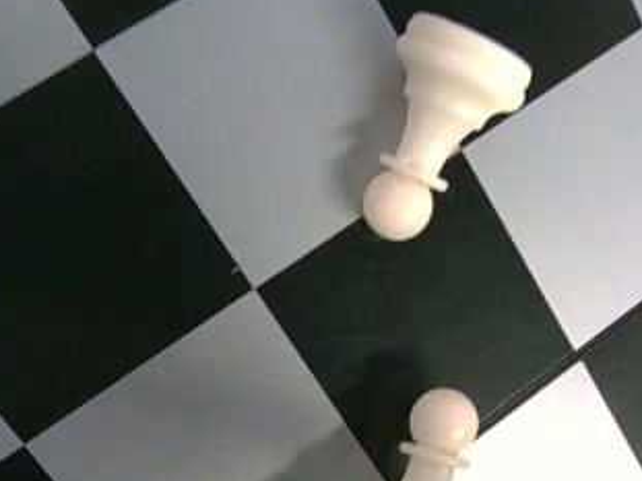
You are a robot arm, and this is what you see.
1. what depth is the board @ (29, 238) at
9.3 cm
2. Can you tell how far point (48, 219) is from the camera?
9.3 cm
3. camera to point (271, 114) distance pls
9.8 cm
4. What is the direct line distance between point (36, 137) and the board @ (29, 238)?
1.1 cm
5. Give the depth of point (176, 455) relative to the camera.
9.6 cm
